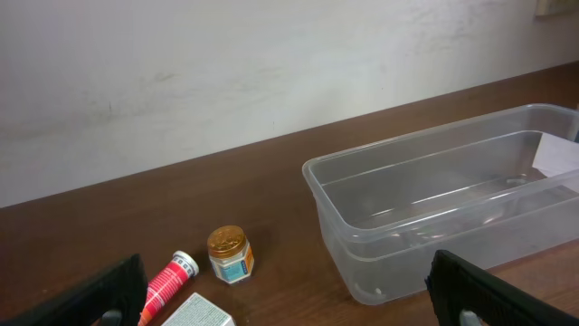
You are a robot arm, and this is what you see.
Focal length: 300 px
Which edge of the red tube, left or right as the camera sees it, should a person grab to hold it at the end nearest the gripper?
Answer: Right
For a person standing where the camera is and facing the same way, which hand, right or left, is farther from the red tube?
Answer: Right
